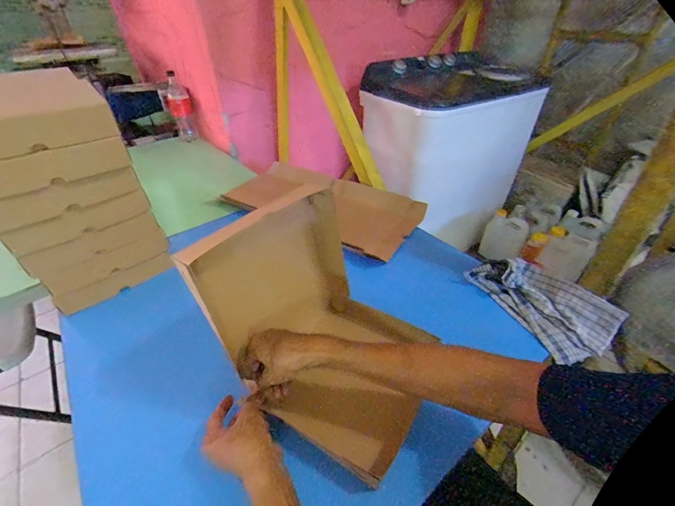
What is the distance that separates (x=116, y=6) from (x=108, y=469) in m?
1.950

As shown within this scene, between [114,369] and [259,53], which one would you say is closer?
[114,369]

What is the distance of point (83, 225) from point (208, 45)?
82.6 centimetres

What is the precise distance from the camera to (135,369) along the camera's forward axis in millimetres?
549

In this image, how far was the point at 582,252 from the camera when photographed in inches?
61.30

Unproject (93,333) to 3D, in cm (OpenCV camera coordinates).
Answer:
(-45.9, 15.2, 60.1)

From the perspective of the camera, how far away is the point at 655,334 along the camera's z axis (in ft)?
2.912

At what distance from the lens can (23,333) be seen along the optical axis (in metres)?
0.963

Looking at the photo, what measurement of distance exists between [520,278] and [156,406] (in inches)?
28.30

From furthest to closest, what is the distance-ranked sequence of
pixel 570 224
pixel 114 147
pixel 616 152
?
1. pixel 616 152
2. pixel 570 224
3. pixel 114 147

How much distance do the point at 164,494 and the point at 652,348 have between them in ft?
3.952

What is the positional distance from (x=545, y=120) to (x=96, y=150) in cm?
157.4

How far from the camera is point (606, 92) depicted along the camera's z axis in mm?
1124

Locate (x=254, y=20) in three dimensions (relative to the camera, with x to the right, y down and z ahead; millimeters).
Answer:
(-281, -790, 1081)

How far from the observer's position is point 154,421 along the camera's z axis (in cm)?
50.0

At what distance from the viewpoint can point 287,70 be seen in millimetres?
1175

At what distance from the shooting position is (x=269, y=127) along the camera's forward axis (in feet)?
4.416

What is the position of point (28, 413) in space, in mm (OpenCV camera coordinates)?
(-979, 508, 1008)

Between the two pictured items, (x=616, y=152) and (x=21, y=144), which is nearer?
(x=21, y=144)

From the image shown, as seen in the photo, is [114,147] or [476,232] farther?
[476,232]

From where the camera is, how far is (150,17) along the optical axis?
1.410 metres

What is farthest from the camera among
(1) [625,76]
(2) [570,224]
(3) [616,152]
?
(3) [616,152]

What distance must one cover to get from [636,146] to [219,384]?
235.0 centimetres
